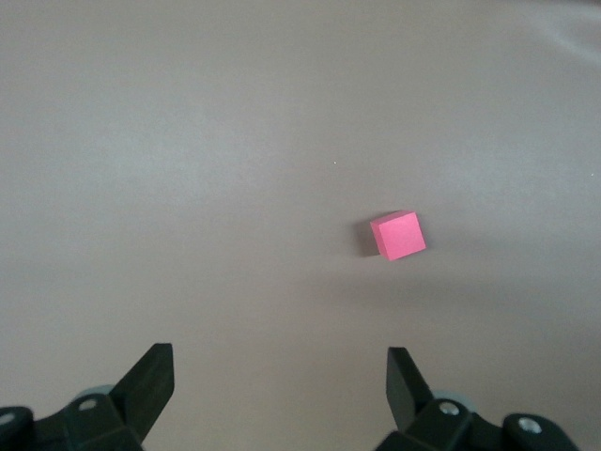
Operator: Depth to the point at 39,82, please.
Robot: around 57.1 cm
Operator: Quick one: the point at 38,429 nearer the lens than the point at 161,197? Answer yes or no.
Robot: yes
Operator: If I'm looking through this camera, how far away is the point at 189,308?
Robot: around 61.4 cm
Operator: From where this photo was taken, how far away is the point at 464,237?
Robot: around 61.3 cm
Operator: From where this photo was taken, how far away is the point at 407,241?
Robot: around 55.0 cm
Operator: What's the camera's distance to the point at 196,307?
Robot: around 61.4 cm
Operator: Q: distance between the point at 38,429 and the point at 407,241?
Robot: around 50.7 cm
Operator: how far apart the point at 464,237 and the point at 196,307
Robot: around 46.8 cm
